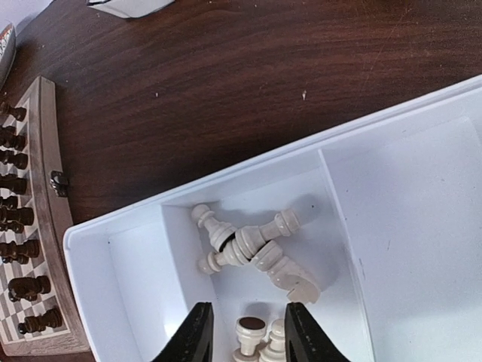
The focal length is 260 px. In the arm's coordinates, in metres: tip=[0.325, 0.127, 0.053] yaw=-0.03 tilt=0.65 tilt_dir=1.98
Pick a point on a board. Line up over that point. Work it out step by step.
Board: pixel (68, 338)
Spot straight below the gripper: (272, 290)
Gap right in the picture ≈ -0.165 m
Gap up in the picture ≈ -0.066 m
Picture right, in the arm's axes = (cos(yaw), sin(yaw)) = (cos(-0.03), sin(-0.03)) = (1.000, -0.030)
Picture up, in the arm's axes = (-sin(yaw), cos(yaw)) = (0.030, 1.000)
Move = gap right · picture right + gap up · picture up = -0.165 · (1.000, -0.030) + (-0.066) · (0.030, 1.000) = (-0.167, -0.061) m
Goal = tip + move = (0.325, 0.127) + (-0.167, -0.061) = (0.158, 0.066) m
Distance to move = √((-0.167)² + (-0.061)²) = 0.178 m
Lined up before the move (within 0.02 m)? 0.178 ≥ 0.02, so no
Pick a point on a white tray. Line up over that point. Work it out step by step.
White tray: pixel (382, 188)
Spot straight below the gripper: (272, 290)
Gap right in the picture ≈ 0.060 m
Gap up in the picture ≈ 0.053 m
Picture right, in the arm's axes = (cos(yaw), sin(yaw)) = (cos(-0.03), sin(-0.03)) = (1.000, -0.030)
Picture up, in the arm's axes = (-sin(yaw), cos(yaw)) = (0.030, 1.000)
Move = gap right · picture right + gap up · picture up = 0.060 · (1.000, -0.030) + 0.053 · (0.030, 1.000) = (0.062, 0.051) m
Goal = tip + move = (0.325, 0.127) + (0.062, 0.051) = (0.387, 0.178) m
Distance to move = √(0.062² + 0.051²) = 0.080 m
Lined up before the move (within 0.02 m)? 0.080 ≥ 0.02, so no
